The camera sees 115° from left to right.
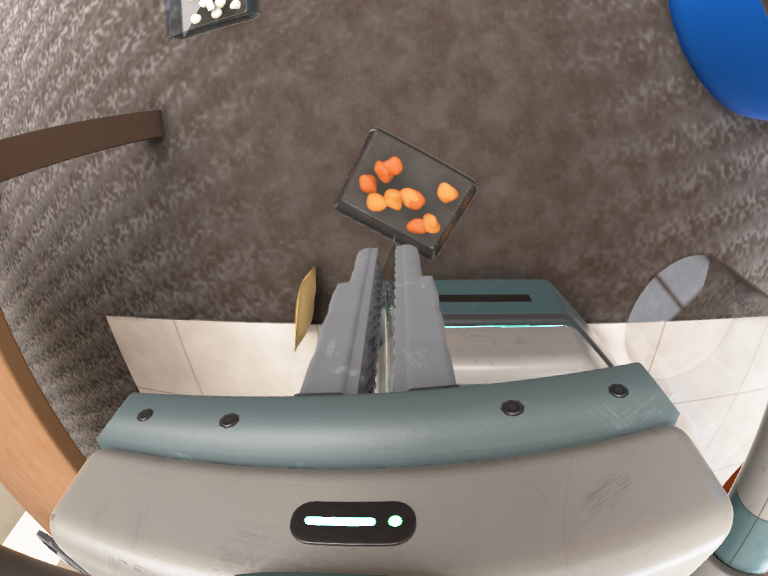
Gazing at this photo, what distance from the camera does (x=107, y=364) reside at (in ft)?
2.979

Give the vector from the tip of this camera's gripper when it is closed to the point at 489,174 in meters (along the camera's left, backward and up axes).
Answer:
(-0.161, -0.356, 0.166)

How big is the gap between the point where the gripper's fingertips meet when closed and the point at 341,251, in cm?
45.7

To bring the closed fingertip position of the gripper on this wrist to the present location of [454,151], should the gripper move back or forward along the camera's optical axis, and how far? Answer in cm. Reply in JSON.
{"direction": "forward", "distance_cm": 34.8}

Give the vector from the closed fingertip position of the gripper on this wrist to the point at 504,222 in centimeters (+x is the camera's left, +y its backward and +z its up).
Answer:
(-19.3, -38.7, 9.5)

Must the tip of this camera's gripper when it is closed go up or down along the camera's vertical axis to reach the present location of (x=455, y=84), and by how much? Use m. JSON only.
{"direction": "up", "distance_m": 0.292}

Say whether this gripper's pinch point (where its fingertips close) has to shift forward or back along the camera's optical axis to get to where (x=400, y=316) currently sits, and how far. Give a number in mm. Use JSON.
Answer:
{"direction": "back", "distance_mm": 76}

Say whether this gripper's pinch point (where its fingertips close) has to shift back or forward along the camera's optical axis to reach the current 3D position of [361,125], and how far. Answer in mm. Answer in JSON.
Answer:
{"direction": "forward", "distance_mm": 348}

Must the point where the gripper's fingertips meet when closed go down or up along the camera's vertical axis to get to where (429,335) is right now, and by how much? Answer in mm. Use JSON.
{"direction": "down", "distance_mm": 26}

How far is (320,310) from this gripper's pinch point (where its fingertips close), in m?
0.525

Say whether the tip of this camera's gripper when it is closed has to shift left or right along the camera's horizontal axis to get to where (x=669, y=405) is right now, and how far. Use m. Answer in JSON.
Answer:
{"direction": "right", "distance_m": 0.055}

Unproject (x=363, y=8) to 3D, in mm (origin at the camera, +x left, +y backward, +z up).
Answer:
(31, -470, 421)

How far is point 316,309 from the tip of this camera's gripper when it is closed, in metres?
0.527

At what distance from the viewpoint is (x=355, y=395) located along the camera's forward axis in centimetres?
7.9

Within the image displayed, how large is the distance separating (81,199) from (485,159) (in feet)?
2.837

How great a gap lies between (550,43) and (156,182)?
2.415 feet

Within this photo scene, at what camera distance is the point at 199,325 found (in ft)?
2.526

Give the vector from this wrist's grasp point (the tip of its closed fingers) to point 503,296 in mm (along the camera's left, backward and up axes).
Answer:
(-174, -341, -24)

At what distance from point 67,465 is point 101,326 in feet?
2.011

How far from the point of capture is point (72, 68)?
1.761ft
